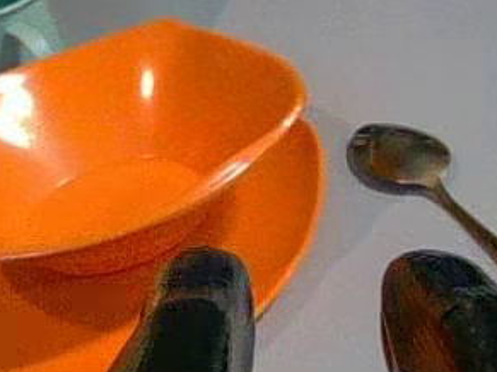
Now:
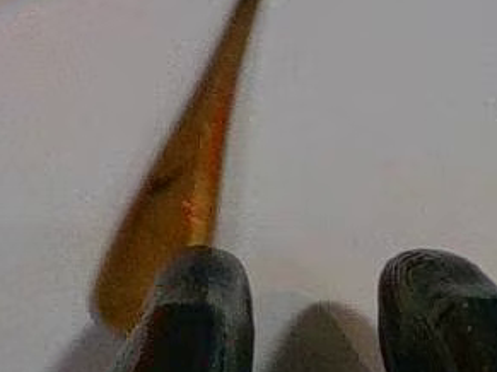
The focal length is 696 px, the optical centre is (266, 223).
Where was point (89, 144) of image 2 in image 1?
hidden
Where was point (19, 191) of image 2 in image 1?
hidden
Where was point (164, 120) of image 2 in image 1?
hidden
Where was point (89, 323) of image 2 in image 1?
out of view
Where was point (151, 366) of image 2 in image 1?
on the gripper
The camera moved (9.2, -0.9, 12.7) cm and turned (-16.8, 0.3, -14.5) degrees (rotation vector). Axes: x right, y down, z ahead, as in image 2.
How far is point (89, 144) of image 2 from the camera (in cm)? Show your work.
In image 1: hidden, so can't triangulate
Estimated depth ≈ 13.0 cm
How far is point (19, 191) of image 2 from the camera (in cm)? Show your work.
In image 1: hidden, so can't triangulate
Estimated depth ≈ 12.3 cm
